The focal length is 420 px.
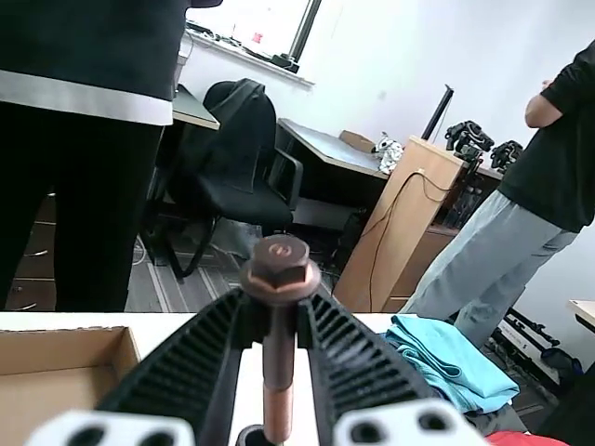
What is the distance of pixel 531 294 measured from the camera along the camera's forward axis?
8.976ft

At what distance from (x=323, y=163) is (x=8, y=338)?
2451 mm

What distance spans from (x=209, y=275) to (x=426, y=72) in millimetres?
2048

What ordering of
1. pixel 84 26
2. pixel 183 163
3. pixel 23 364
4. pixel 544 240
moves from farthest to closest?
1. pixel 183 163
2. pixel 544 240
3. pixel 84 26
4. pixel 23 364

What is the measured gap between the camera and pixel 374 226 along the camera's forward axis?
233.0 centimetres

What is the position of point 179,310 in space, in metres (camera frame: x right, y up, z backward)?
(-0.496, -0.371, -1.755)

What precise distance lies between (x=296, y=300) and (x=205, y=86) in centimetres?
228.8

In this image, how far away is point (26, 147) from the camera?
31.37 inches

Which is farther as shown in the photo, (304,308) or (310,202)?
(310,202)

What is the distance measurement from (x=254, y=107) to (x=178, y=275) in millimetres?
919

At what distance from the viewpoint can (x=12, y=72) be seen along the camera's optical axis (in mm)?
687

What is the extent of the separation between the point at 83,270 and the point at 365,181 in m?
2.240

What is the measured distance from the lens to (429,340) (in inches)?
24.67

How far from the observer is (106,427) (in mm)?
72

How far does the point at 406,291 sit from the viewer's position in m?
2.209

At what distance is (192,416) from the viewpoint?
8.1 cm

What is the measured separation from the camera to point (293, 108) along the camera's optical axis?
259.3cm

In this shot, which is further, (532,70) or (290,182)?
(532,70)

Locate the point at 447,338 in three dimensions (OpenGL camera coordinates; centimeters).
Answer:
(23.8, -18.6, -67.1)

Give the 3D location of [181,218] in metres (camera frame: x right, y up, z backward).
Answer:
(-0.669, 0.019, -2.400)

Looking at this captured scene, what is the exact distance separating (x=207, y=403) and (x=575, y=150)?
1.535 m

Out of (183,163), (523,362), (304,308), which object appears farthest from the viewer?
(523,362)

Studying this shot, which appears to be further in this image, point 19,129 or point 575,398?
point 575,398
